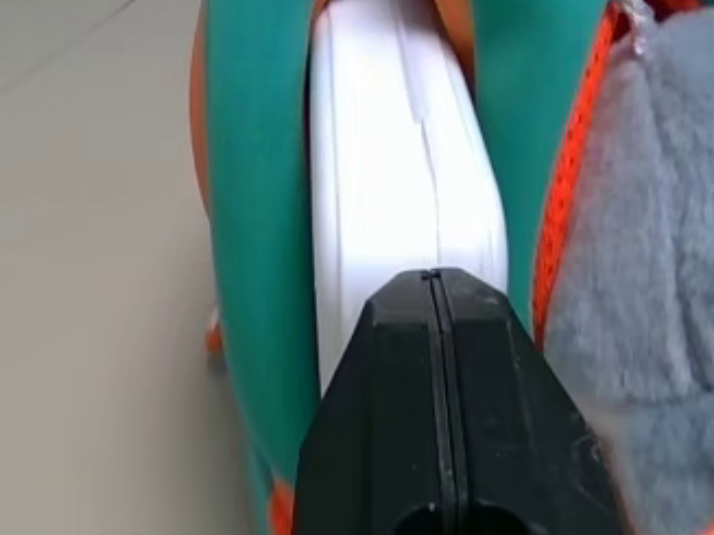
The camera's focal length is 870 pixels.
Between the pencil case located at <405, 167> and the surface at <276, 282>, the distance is 44 mm.
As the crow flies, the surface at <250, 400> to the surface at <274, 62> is 74 mm.
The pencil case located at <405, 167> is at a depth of 156 mm.
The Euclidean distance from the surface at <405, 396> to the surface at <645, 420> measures 78 mm.
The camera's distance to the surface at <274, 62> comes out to 178 mm.
